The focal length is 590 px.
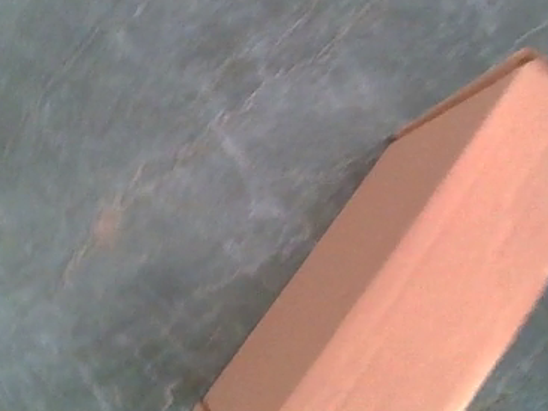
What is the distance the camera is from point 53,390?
22.9 centimetres

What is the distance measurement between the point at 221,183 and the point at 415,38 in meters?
0.12

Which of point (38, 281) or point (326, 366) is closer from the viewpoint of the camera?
point (326, 366)

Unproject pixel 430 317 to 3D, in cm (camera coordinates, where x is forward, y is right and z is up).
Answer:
(15.6, 4.2, -3.0)

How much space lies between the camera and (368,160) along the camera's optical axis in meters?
0.27

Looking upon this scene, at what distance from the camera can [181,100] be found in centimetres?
25.6

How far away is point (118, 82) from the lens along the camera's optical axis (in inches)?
9.90

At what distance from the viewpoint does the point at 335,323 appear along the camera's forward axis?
15.7cm

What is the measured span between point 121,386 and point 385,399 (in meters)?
0.12

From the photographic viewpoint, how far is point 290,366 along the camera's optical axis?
6.50 inches

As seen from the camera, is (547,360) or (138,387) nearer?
(138,387)

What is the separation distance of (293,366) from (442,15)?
0.663ft

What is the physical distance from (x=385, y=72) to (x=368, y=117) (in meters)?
0.02

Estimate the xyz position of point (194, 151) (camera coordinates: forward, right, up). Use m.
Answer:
(0.254, -0.034, 0.023)

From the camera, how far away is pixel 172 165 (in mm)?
251

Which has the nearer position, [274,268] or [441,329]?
[441,329]

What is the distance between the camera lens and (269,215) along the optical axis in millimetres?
256

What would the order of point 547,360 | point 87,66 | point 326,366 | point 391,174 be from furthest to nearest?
point 547,360
point 87,66
point 391,174
point 326,366

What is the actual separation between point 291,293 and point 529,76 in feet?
0.38

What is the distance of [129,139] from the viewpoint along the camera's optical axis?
24.9 cm

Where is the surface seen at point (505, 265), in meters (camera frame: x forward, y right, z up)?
(0.162, 0.064, -0.016)

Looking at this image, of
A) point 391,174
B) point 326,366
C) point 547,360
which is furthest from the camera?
point 547,360

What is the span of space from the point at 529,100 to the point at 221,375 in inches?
6.07
